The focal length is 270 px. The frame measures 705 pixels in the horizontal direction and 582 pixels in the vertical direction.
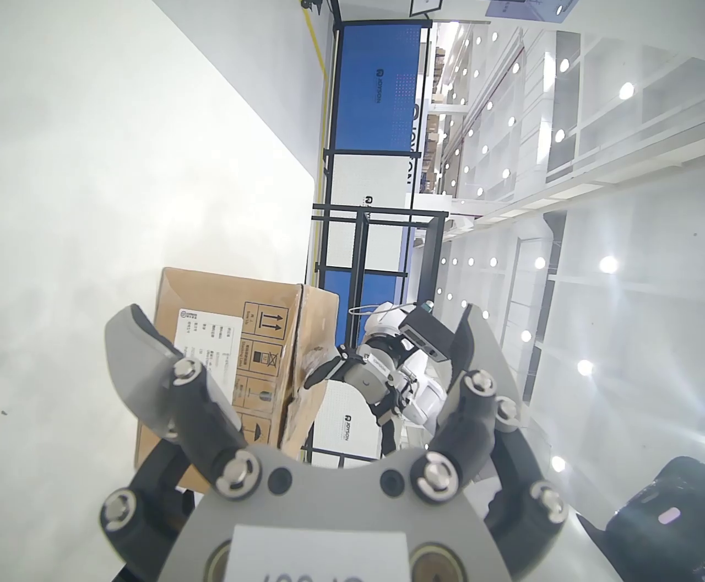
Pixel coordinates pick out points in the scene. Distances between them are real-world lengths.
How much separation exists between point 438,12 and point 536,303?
4.726 meters

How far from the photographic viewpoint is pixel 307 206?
795 millimetres

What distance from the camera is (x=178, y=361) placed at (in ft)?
0.255

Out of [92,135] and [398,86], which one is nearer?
[92,135]

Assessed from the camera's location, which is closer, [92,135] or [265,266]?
[92,135]

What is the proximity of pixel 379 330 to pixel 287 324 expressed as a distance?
0.213 metres

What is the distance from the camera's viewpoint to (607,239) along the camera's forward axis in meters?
3.828

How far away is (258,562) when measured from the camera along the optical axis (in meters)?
0.046

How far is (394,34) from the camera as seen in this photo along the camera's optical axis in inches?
107.41

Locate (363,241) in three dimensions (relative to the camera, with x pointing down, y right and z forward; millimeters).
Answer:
(-261, 130, 1282)

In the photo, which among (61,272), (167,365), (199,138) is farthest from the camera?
(199,138)

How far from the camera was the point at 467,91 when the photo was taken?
4.638 metres

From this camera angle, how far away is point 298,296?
0.248 m

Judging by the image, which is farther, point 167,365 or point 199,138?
point 199,138

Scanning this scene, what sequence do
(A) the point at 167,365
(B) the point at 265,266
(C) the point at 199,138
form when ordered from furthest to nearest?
(B) the point at 265,266, (C) the point at 199,138, (A) the point at 167,365

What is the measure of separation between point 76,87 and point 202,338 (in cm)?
22.4

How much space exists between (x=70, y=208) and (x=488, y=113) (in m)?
6.771

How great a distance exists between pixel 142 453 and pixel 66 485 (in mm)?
76

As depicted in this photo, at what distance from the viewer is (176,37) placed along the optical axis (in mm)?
252

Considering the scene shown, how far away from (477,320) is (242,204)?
1.375ft

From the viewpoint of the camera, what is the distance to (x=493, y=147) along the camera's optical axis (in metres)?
5.129

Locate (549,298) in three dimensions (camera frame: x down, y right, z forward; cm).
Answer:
(6.1, 388.5, 465.9)

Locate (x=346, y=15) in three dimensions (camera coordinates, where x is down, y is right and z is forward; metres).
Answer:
(-3.091, 0.109, 2.718)
